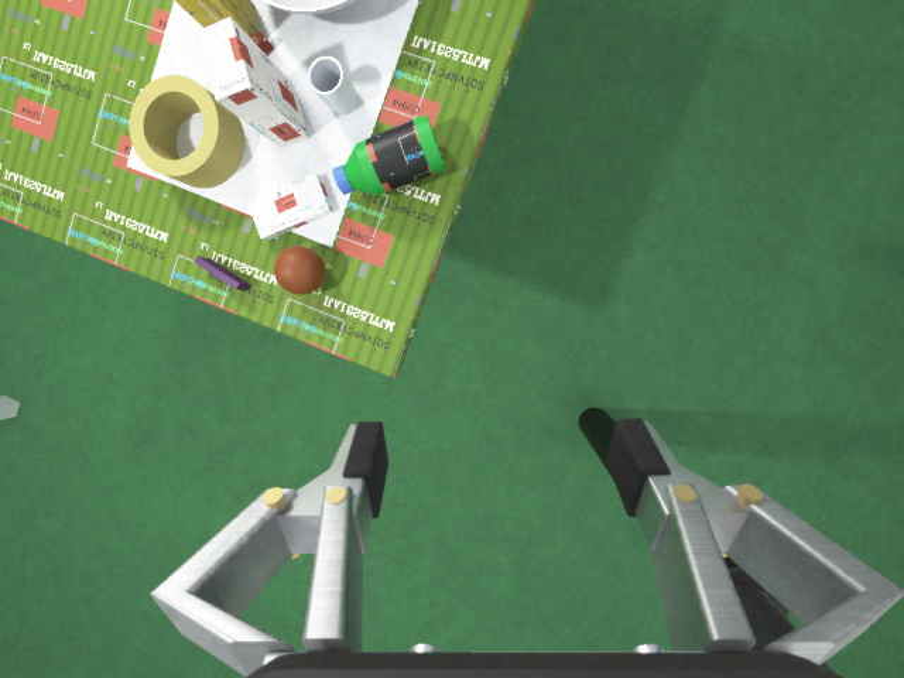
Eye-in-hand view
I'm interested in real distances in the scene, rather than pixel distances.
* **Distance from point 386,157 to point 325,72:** 13 centimetres
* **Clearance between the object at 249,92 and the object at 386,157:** 7 centimetres
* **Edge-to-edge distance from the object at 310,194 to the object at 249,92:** 5 centimetres
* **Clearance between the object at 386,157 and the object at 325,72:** 5 centimetres
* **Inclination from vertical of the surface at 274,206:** 90 degrees
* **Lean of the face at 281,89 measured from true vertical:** 0 degrees
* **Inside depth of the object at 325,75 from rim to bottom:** 5 centimetres
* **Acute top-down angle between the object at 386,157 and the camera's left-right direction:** 19 degrees
